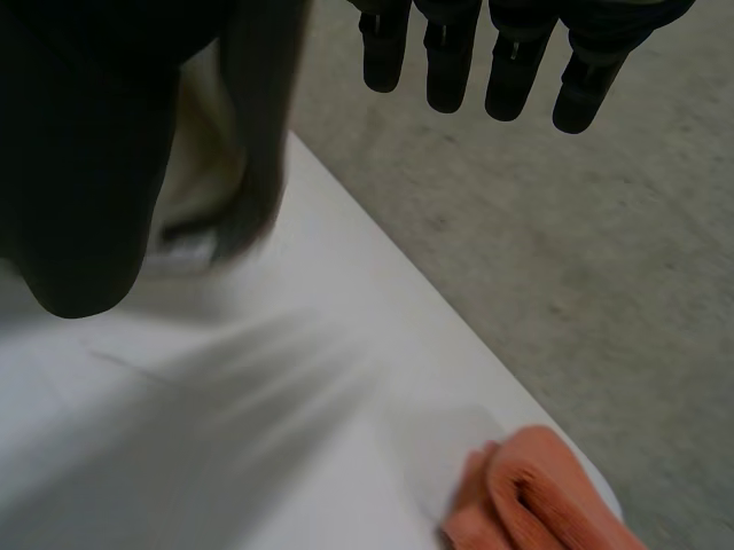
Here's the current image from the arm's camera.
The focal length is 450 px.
[request] what depth is the spot at <150, 416> at
I need it in centimeters.
[reply] Approx. 21.6 cm.
[request] depth check: the spot at <515, 159> vs the spot at <78, 524>, which is farther
[reply] The spot at <515, 159>.
[request] Need depth of the spot at <260, 276> from the camera. I need it in centimeters.
[reply] Approx. 36.4 cm.
[request] How far is the spot at <260, 276> from the spot at <150, 416>? I need it in centimeters.
[reply] Approx. 16.3 cm.
